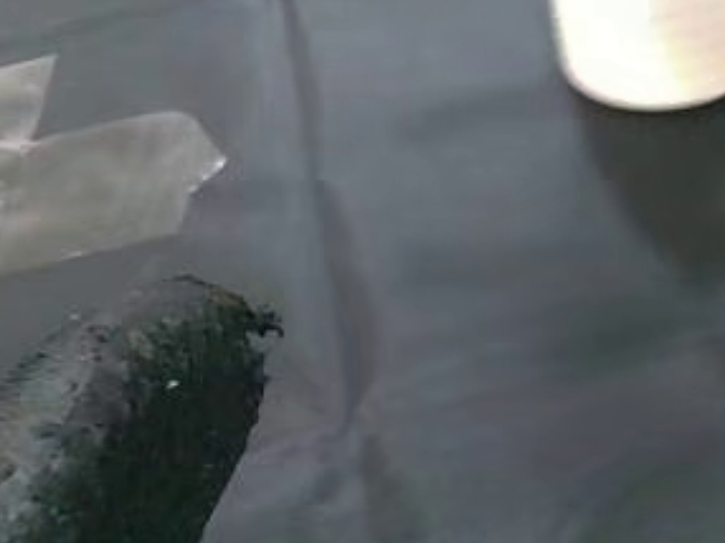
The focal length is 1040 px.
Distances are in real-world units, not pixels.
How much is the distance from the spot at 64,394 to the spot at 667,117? About 19.5 centimeters.
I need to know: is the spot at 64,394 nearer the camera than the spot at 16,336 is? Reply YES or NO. YES
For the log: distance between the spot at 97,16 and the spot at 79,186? Approximately 9.5 centimeters.
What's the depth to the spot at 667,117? 24.0 centimeters.
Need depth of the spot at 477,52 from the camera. Estimated at 28.1 centimeters.
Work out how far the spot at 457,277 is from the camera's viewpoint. Maybe 21.9 centimeters.
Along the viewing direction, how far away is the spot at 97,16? Close to 34.9 centimeters.
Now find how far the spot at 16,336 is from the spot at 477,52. Roughly 13.6 centimeters.
